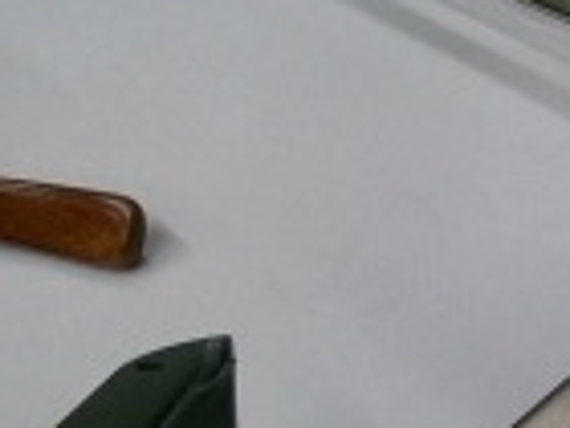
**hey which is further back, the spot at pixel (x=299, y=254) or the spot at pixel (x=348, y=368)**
The spot at pixel (x=299, y=254).

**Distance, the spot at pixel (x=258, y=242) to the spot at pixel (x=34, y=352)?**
5.2 centimeters.

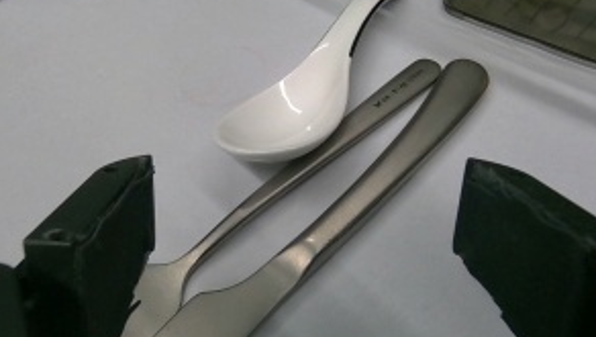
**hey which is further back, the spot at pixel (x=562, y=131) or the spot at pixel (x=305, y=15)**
The spot at pixel (x=305, y=15).

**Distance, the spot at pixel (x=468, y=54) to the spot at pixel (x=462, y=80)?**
2.3 centimeters.

